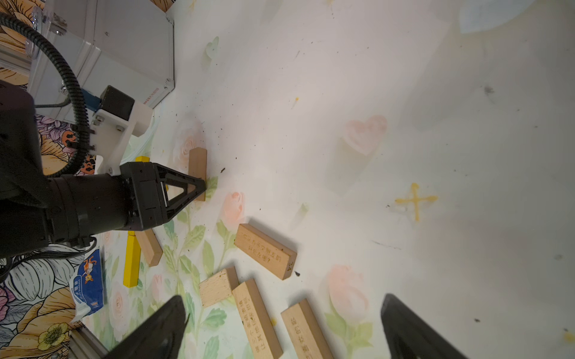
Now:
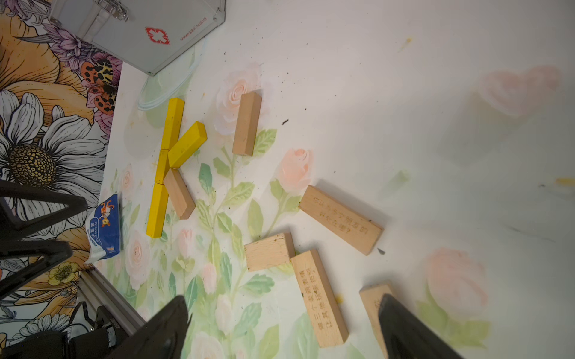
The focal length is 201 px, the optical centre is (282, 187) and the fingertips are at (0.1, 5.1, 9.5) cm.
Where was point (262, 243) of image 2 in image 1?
[211, 280]
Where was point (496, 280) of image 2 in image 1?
[371, 286]
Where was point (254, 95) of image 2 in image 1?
[199, 149]
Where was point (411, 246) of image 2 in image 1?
[316, 266]
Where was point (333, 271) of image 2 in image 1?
[267, 297]
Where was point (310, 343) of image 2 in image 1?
out of view
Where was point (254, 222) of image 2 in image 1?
[207, 260]
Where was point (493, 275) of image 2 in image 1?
[369, 282]
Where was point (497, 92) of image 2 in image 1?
[353, 136]
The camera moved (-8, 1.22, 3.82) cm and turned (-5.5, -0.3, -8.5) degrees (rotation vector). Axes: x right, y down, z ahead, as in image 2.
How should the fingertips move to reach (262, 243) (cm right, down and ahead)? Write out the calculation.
In image 1: (211, 280)
Lens distortion: small
Corrected for the turn = (211, 280) rotated by (5.5, 0.3, 8.5) degrees = (204, 247)
Shift in x = 204 - 262 = -58 px
Pixels from centre = 204 - 282 = -78 px
Depth = (focal length * move right - pixels from centre * move ahead) / shift = (201 * (-8) - (-78) * 3.82) / (-58) = (-1608 - (-297.96)) / (-58) = -1310.04 / (-58) = 22.6 cm
Right of the camera ≈ -2.2 cm
Down from the camera ≈ 5.9 cm
From the fingertips = (right, down, depth) - fingertips = (-2.2, 5.9, 22.6) - (0.1, 5.1, 9.5) = (-2.3, 0.8, 13.1) cm
Between the fingers? no
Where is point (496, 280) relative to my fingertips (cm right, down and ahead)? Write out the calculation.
In image 1: (371, 286)
Lens distortion: small
Corrected for the turn = (371, 286) rotated by (5.5, 0.3, 8.5) degrees = (355, 275)
Shift in x = 355 - 496 = -141 px
Pixels from centre = 355 - 282 = 73 px
Depth = (focal length * move right - pixels from centre * move ahead) / shift = (201 * (-8) - 73 * 3.82) / (-141) = (-1608 - 278.86) / (-141) = -1886.86 / (-141) = 13.4 cm
Right of the camera ≈ 14.4 cm
Down from the camera ≈ 5.8 cm
From the fingertips = (right, down, depth) - fingertips = (14.4, 5.8, 13.4) - (0.1, 5.1, 9.5) = (14.3, 0.7, 3.9) cm
Between the fingers? no
